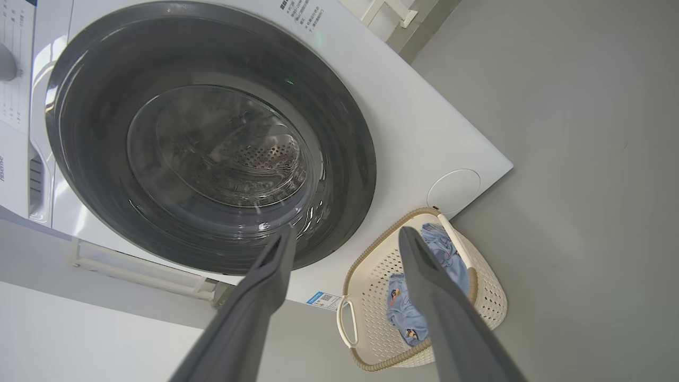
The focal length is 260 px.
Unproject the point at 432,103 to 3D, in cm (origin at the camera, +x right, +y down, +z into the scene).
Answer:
(14.1, -13.1, 39.9)

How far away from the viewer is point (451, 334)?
0.219 ft

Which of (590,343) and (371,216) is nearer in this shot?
(590,343)

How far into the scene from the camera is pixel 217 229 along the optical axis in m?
0.521

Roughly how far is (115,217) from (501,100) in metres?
0.817

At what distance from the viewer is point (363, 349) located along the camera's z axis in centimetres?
48.2

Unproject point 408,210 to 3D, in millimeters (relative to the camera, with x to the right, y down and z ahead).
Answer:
(138, 41, 528)

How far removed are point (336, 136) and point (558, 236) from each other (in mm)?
377

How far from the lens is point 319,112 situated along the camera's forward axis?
0.355 m

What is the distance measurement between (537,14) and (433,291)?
2.774ft

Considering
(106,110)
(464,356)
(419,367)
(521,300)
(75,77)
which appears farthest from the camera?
(419,367)

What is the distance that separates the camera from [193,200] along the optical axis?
500mm

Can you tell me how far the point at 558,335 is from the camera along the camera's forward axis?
1.144ft

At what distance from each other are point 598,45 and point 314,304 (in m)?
0.826

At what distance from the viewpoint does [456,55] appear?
0.830 metres

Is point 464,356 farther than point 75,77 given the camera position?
No

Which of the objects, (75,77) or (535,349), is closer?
(75,77)

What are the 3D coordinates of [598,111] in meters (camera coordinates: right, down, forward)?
(0.433, -0.131, 0.423)

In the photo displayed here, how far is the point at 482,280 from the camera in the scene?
36.7 centimetres

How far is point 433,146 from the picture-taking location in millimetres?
446

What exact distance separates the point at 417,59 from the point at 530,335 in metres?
0.988

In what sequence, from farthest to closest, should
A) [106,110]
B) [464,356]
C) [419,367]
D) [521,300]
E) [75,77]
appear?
[419,367] → [521,300] → [106,110] → [75,77] → [464,356]

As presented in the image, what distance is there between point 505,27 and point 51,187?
1071 mm
